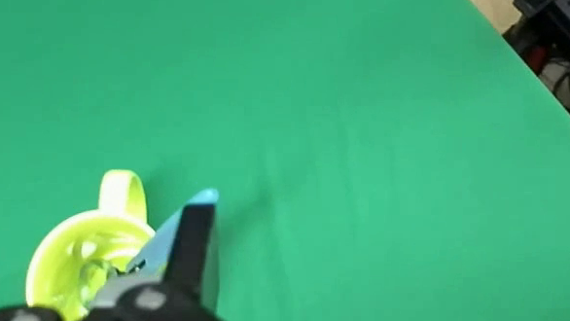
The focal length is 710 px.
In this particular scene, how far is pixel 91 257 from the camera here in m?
0.482

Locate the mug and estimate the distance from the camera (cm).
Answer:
(51, 266), 44.0 cm

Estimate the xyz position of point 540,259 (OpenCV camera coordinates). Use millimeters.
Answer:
(184, 71, 517)

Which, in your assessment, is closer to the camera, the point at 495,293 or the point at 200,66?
the point at 495,293

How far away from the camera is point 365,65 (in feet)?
1.858

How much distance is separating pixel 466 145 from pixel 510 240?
78 millimetres

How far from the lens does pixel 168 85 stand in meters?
0.565

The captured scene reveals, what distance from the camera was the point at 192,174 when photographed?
0.541 m

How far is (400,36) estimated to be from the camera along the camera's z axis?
1.884ft

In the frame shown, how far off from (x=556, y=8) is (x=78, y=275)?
1.382 feet

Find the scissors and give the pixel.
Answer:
(160, 242)

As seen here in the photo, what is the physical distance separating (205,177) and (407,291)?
170 mm

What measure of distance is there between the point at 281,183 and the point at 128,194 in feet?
0.417

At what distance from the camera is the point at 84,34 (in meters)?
0.580

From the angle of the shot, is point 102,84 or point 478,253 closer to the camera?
point 478,253

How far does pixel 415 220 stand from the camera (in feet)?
1.728

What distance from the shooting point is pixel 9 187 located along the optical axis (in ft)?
1.774

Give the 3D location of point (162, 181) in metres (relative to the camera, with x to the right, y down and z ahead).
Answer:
(-0.093, 0.016, 0.540)

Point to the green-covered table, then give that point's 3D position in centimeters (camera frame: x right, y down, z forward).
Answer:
(236, 38), at (-3.9, -9.9, 57.6)
